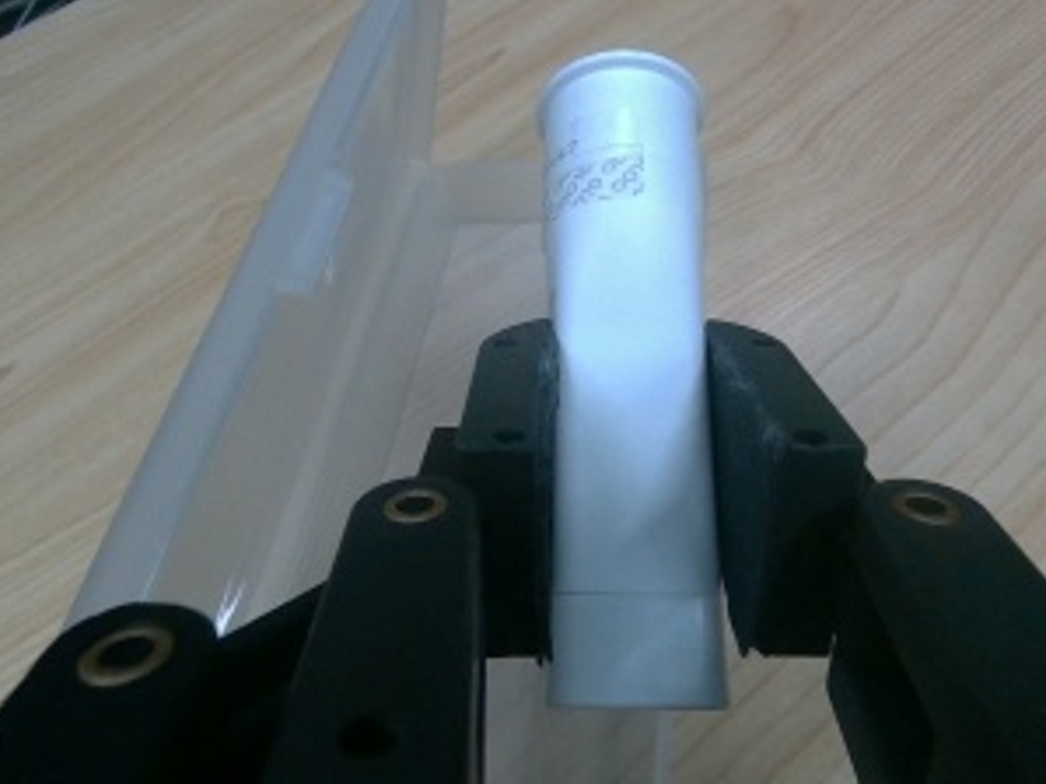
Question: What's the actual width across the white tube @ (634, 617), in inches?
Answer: 0.7in

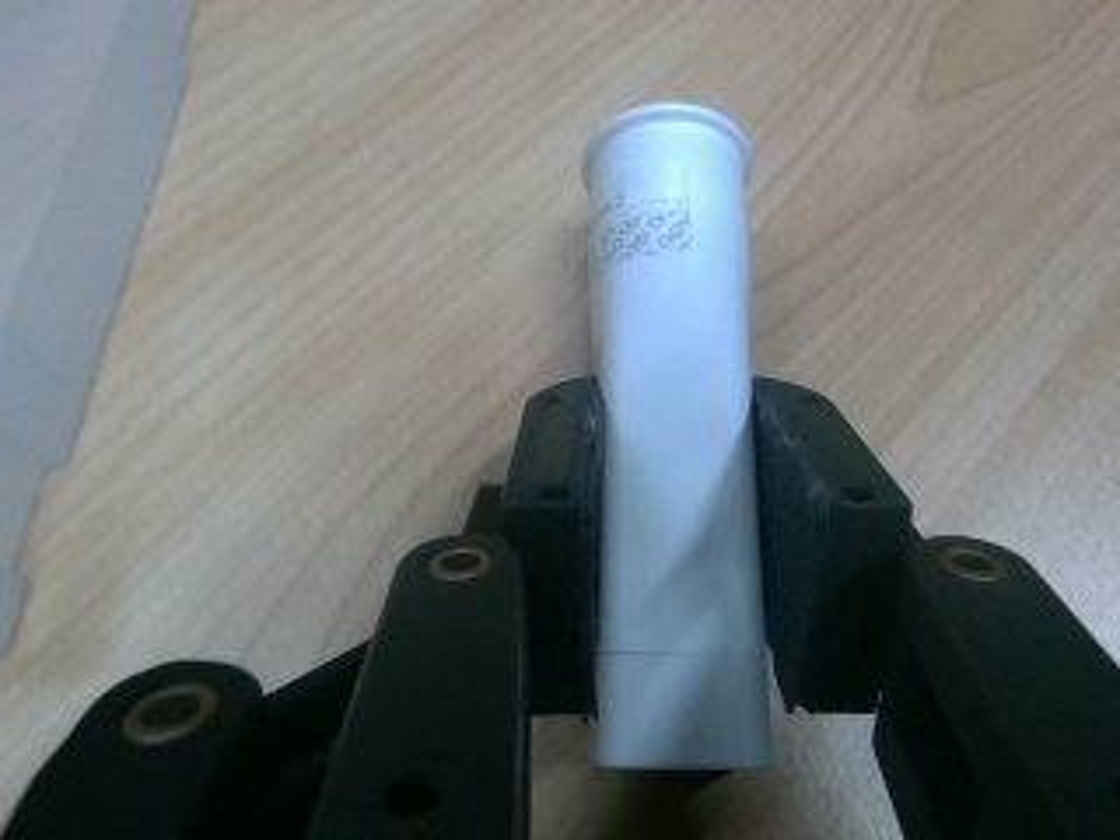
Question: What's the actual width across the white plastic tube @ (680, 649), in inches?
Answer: 0.7in

